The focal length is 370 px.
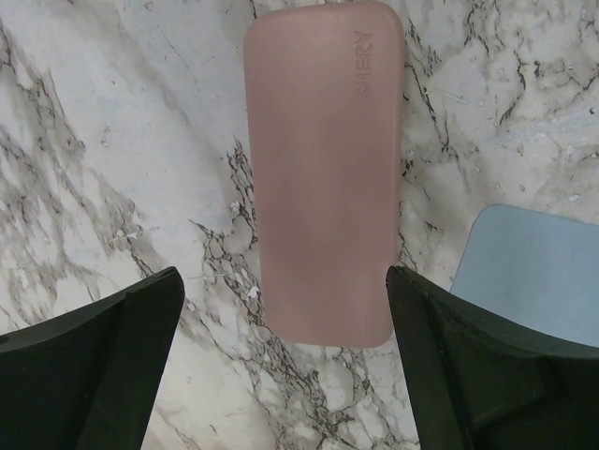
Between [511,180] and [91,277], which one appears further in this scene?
[91,277]

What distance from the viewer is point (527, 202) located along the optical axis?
18.1cm

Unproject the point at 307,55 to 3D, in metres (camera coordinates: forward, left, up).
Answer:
(0.153, -0.002, 0.073)

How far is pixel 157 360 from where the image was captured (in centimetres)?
12.4

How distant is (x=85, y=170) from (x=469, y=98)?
8.80 inches

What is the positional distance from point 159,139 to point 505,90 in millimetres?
182

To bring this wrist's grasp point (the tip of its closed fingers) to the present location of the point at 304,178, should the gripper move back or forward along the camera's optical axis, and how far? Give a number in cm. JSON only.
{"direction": "forward", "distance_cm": 2.0}

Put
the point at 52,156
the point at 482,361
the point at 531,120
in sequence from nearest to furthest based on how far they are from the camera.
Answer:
the point at 482,361 < the point at 531,120 < the point at 52,156

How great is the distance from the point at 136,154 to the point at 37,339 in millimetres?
163

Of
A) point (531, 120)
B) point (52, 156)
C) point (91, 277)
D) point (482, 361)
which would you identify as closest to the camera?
point (482, 361)

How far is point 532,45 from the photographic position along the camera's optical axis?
160 millimetres

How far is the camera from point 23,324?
0.286 meters

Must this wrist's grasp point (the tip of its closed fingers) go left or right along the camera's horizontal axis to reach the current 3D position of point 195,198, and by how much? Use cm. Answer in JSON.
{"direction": "left", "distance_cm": 5.7}

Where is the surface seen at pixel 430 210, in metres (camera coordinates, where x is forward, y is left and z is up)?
(0.192, -0.067, 0.010)

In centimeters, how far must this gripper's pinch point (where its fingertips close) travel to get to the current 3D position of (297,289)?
4.1

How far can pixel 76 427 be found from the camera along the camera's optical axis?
0.261 ft

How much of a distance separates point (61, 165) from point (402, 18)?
217 mm

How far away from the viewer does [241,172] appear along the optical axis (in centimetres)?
20.7

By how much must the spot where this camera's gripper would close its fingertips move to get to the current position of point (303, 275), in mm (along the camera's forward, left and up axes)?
(36, -8, -4)

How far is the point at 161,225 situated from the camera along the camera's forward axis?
229 mm

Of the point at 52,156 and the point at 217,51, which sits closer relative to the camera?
the point at 217,51

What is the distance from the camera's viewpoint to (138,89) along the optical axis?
0.669ft

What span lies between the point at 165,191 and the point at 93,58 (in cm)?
8.3

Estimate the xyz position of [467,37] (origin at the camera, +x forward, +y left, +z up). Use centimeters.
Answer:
(16.4, -7.4, 8.7)

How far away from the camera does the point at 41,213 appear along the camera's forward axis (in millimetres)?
246

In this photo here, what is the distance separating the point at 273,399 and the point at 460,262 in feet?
0.518

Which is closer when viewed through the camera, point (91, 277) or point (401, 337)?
point (401, 337)
